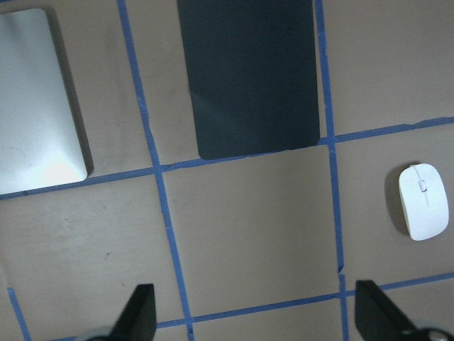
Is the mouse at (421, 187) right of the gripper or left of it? right
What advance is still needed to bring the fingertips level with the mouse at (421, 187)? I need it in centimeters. approximately 28.8 centimeters
